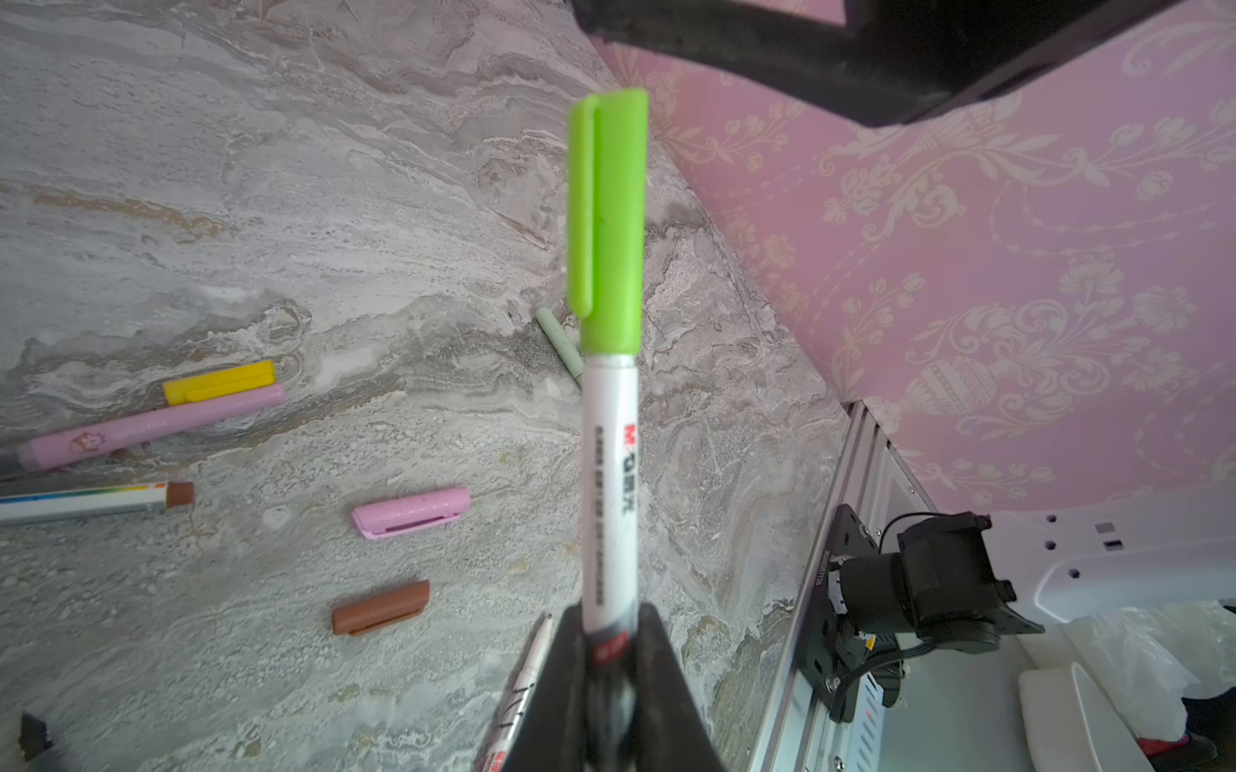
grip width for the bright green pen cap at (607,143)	0.5 inches
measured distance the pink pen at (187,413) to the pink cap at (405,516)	4.1 inches
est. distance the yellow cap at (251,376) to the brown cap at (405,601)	5.1 inches
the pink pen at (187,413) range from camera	7.7 inches
